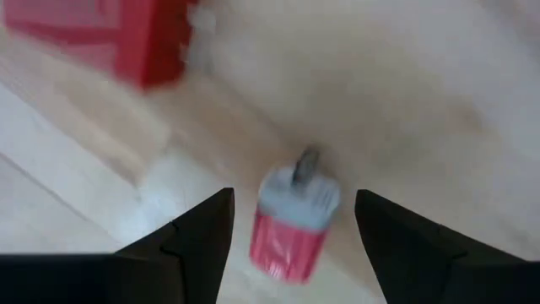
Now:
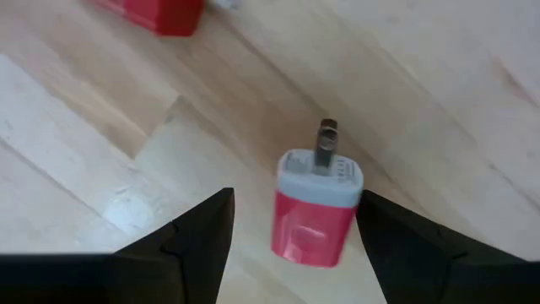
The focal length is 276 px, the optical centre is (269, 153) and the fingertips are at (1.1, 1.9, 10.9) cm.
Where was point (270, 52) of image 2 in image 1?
[249, 96]
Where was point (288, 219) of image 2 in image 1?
[267, 234]
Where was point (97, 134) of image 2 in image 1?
[103, 166]
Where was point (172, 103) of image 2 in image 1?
[166, 138]
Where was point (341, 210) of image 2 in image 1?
[315, 228]
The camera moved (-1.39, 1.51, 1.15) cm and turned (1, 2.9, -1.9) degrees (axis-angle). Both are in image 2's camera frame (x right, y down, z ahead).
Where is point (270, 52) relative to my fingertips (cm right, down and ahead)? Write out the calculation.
Same point in image 1: (249, 96)
Lens distortion: small
Corrected for the turn = (249, 96) rotated by (-1, -2.9, 1.9) degrees = (237, 100)
Disparity in y = 100 − 52 = 48 px
Pixels from centre = 100 − 153 = -53 px
Depth = (focal length × move down − pixels from centre × move ahead) ÷ disparity = (276 × 1.51 − (-53) × 1.15) ÷ 48 = (416.76 − (-60.95)) ÷ 48 = 477.71 ÷ 48 = 10.0 cm
Right of the camera = (x − centre x) × depth ÷ focal length = (270 − 269) × 10.0 ÷ 276 = 0.0 cm
Down from the camera = (y − centre y) × depth ÷ focal length = (52 − 153) × 10.0 ÷ 276 = -3.7 cm
From the fingertips = (right, down, depth) − fingertips = (0.0, -3.7, 10.0) − (1.1, 1.9, 10.9) = (-1.1, -5.6, -0.9) cm
Is that point where the fingertips would close? no
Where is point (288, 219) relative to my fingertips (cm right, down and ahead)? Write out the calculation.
Same point in image 1: (267, 234)
Lens distortion: small
Corrected for the turn = (267, 234) rotated by (-1, -2.9, 1.9) degrees = (250, 239)
Disparity in x = 250 − 288 = -38 px
Pixels from centre = 250 − 269 = -19 px
Depth = (focal length × move right − pixels from centre × move ahead) ÷ disparity = (276 × (-1.39) − (-19) × 1.15) ÷ (-38) = (-383.64 − (-21.85)) ÷ (-38) = -361.79 ÷ (-38) = 9.5 cm
Right of the camera = (x − centre x) × depth ÷ focal length = (288 − 269) × 9.5 ÷ 276 = 0.7 cm
Down from the camera = (y − centre y) × depth ÷ focal length = (219 − 153) × 9.5 ÷ 276 = 2.3 cm
From the fingertips = (right, down, depth) − fingertips = (0.7, 2.3, 9.5) − (1.1, 1.9, 10.9) = (-0.4, 0.4, -1.4) cm
Is that point where the fingertips would close? yes
